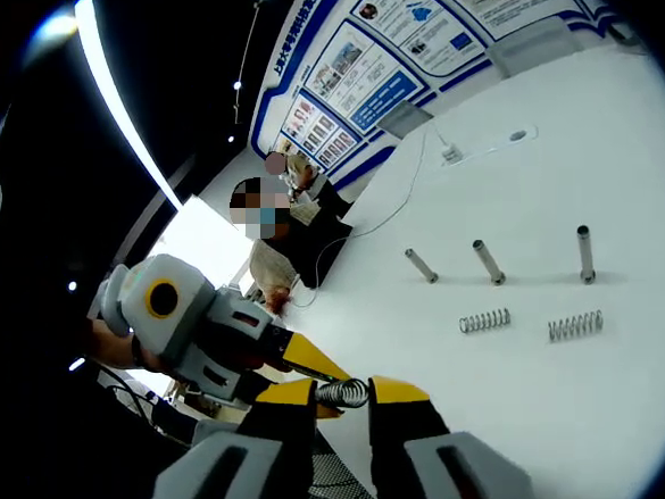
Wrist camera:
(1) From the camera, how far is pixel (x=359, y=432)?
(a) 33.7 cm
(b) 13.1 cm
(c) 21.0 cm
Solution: (c) 21.0 cm
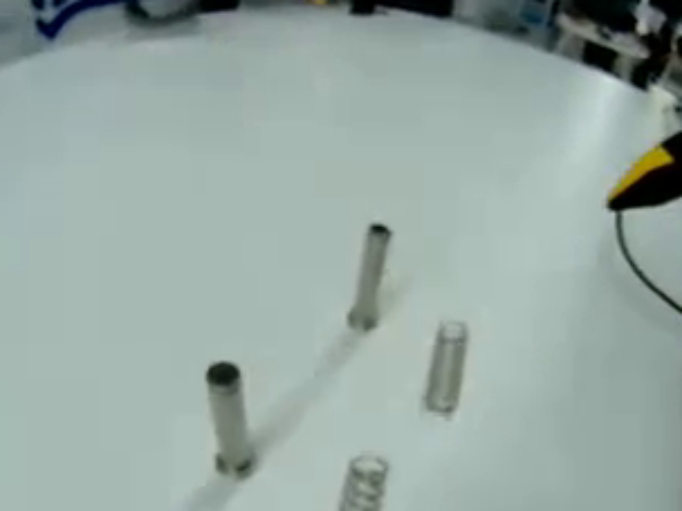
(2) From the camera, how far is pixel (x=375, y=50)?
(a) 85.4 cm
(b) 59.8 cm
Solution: (a) 85.4 cm
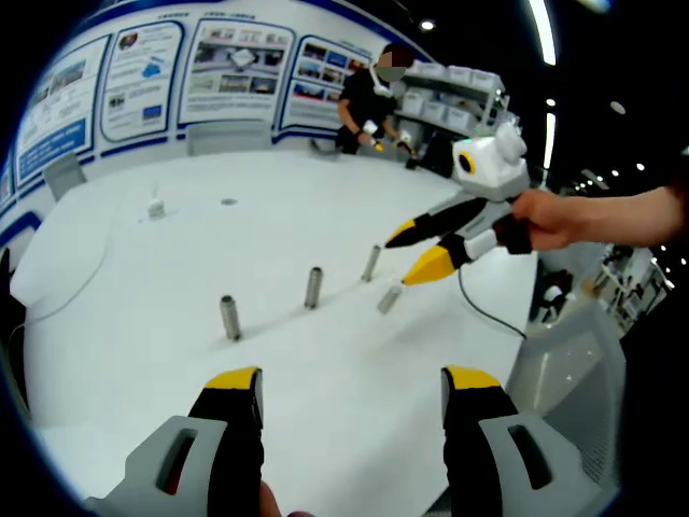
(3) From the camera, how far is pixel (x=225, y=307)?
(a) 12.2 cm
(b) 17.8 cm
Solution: (b) 17.8 cm
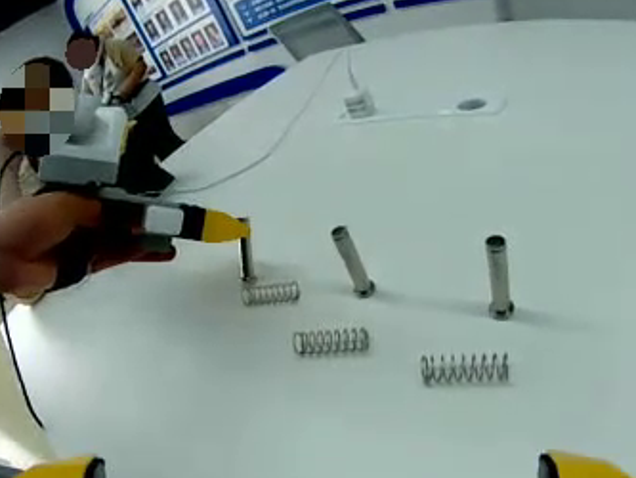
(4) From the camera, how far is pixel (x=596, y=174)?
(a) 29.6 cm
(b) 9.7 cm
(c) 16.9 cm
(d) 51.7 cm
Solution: (a) 29.6 cm
